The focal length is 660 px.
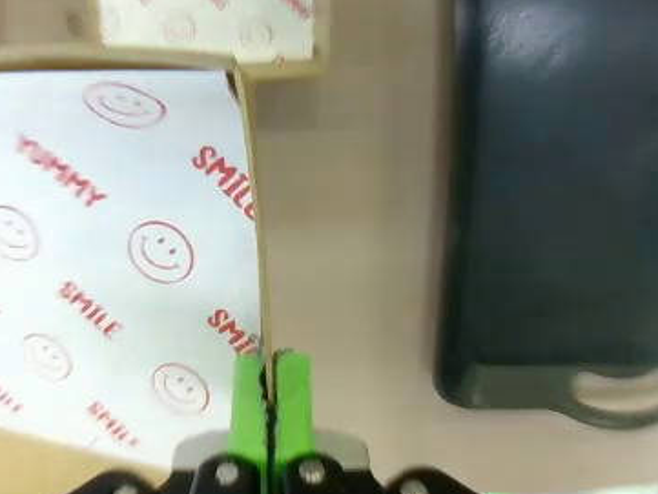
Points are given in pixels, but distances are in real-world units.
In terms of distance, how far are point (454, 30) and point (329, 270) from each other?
0.543 feet

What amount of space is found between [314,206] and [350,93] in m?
0.07

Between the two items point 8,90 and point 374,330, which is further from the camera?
point 374,330

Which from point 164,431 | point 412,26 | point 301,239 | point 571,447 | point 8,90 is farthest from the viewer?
point 571,447

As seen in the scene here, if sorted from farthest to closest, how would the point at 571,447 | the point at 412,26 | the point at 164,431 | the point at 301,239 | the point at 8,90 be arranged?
the point at 571,447, the point at 301,239, the point at 412,26, the point at 164,431, the point at 8,90

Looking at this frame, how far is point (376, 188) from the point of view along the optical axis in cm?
39.3

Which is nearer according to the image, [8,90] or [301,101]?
[8,90]

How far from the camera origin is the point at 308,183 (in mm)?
393

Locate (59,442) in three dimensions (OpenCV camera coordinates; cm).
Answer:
(-8.0, 6.0, 18.2)

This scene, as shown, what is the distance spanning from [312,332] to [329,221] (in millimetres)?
79

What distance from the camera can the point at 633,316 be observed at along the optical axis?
418mm

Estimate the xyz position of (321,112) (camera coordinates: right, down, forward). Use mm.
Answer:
(-4, -77, 375)

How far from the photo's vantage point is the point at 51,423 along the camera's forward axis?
0.18 m

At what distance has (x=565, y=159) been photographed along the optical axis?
1.236ft

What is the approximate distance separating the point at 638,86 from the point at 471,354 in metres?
0.20

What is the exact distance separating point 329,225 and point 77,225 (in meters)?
0.27

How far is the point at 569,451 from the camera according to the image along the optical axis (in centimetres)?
46.9

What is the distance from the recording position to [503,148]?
1.234 ft

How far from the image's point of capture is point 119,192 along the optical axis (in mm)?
138

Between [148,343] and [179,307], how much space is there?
0.050 feet

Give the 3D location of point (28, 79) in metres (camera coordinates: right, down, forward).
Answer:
(-0.062, -0.035, 0.124)

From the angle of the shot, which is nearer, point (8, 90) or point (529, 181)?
point (8, 90)

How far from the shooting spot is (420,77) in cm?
36.3
